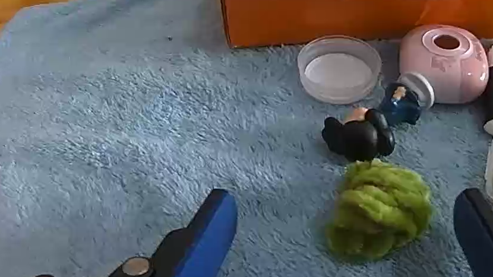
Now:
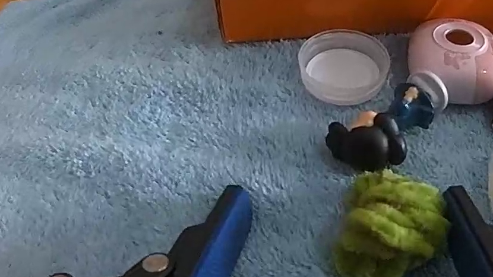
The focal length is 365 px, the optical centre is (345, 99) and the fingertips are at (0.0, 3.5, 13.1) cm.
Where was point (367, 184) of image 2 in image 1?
[357, 170]
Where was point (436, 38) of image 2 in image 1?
[424, 43]
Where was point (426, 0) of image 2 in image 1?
[415, 8]
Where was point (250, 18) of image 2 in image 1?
[254, 26]
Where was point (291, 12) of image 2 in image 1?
[291, 20]
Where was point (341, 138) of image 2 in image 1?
[335, 132]
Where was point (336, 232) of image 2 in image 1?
[329, 216]
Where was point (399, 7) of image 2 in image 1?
[390, 15]
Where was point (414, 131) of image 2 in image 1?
[403, 127]
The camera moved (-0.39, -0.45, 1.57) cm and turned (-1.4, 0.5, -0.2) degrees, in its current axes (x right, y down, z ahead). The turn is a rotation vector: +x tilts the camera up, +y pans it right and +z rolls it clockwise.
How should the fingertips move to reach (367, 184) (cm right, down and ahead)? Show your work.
In image 1: (357, 170)
Lens distortion: small
Corrected for the turn = (357, 170) rotated by (1.4, -0.5, 0.2) degrees = (354, 161)
Disparity in y = 161 − 184 = -23 px
Pixels from centre = 161 − 99 = 62 px
Depth = (focal length × move down − pixels from centre × move ahead) / disparity = (365 × (-0.45) − 62 × 1.57) / (-23) = (-164.25 − 97.34) / (-23) = -261.59 / (-23) = 11.4 cm
Right of the camera = (x − centre x) × depth / focal length = (367 − 345) × 11.4 / 365 = 0.7 cm
Down from the camera = (y − centre y) × depth / focal length = (184 − 99) × 11.4 / 365 = 2.7 cm
Offset = (right, down, depth) − fingertips = (0.7, 2.7, 11.4) − (0.0, 3.5, 13.1) = (0.7, -0.8, -1.7) cm
Would the fingertips close on that exact spot? maybe
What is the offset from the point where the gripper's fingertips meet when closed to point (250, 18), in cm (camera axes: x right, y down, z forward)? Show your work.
In image 1: (254, 26)
Lens distortion: small
Corrected for the turn = (254, 26) rotated by (1.4, -0.5, 0.2) degrees = (250, 16)
Disparity in y = 16 − 18 = -2 px, too small to triangulate
Depth by eye ≈ 17.1 cm
Right of the camera ≈ -4.6 cm
Down from the camera ≈ -4.0 cm
Offset = (right, down, depth) − fingertips = (-4.6, -4.0, 17.1) − (0.0, 3.5, 13.1) = (-4.6, -7.5, 4.0) cm
Would the fingertips close on that exact spot? no
